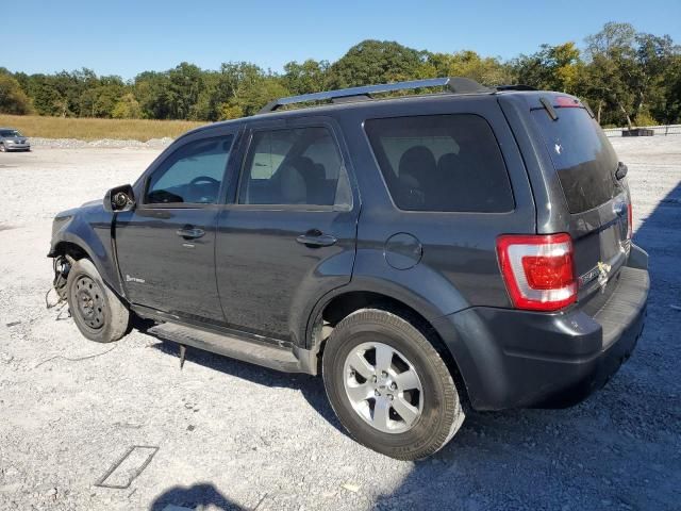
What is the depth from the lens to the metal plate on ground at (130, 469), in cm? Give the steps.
Edges: (94, 484), (158, 447)
Physical size parallel to the image plane: about 41.5 cm
Size in the image = sqrt((158 - 94)^2 + (484 - 447)^2) = 74 px
Focal length: about 540 px
Distance from the camera = focal length * physical size / size in the image = 540 * 41.5 / 74 = 302.8 cm
